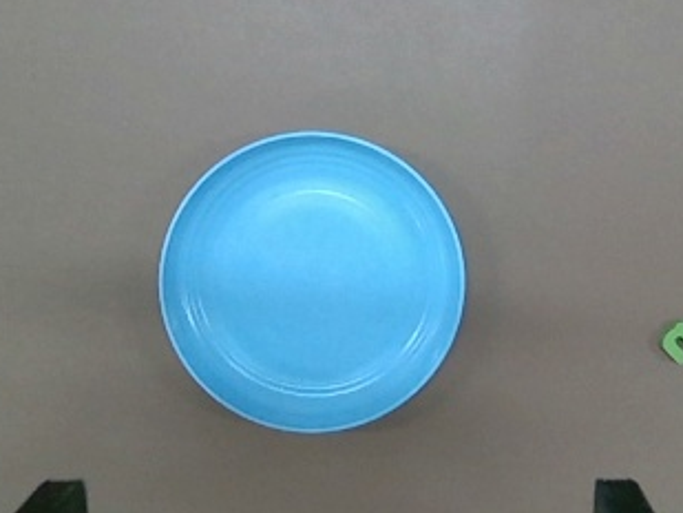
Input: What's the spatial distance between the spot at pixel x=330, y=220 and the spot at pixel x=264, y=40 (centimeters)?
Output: ~12.7 cm.
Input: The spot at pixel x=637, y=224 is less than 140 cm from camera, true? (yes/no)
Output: Yes.
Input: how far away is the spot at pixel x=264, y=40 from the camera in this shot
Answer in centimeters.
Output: ~56.0 cm.
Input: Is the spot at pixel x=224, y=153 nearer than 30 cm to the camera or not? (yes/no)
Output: No.
